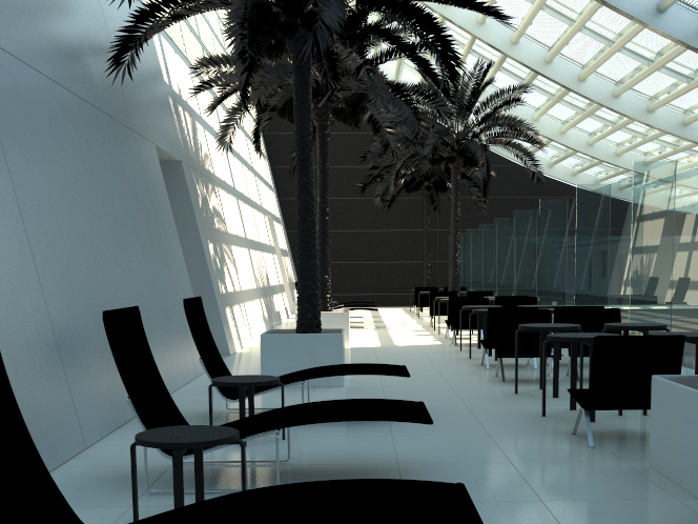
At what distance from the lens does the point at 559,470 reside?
616 cm

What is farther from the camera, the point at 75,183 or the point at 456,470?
the point at 75,183

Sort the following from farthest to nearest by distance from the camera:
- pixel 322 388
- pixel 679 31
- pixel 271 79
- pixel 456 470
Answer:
1. pixel 679 31
2. pixel 271 79
3. pixel 322 388
4. pixel 456 470

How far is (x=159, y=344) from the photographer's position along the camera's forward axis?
1058 cm

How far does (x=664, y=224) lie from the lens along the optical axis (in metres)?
11.0

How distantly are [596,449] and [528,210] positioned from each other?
12978 millimetres

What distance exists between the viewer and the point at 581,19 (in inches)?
779

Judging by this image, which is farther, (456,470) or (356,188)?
(356,188)

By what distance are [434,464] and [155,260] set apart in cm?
609

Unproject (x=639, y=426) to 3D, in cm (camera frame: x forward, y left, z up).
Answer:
(791, -257, -145)

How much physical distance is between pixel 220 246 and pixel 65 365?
33.5ft

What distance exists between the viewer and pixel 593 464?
250 inches

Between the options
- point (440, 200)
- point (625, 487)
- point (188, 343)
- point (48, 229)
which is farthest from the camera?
point (440, 200)

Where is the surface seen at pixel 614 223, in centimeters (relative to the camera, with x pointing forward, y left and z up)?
(1355, -390, 55)

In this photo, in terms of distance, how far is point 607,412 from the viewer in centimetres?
870

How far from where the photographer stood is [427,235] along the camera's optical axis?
33.1m

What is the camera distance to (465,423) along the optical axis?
8.20 meters

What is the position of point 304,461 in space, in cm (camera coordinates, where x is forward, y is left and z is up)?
(661, 33, -146)

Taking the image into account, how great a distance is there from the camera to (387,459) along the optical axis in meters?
6.65

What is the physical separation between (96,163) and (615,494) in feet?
21.8

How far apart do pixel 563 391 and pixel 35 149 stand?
6.06 m

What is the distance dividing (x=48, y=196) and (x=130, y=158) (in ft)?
12.2
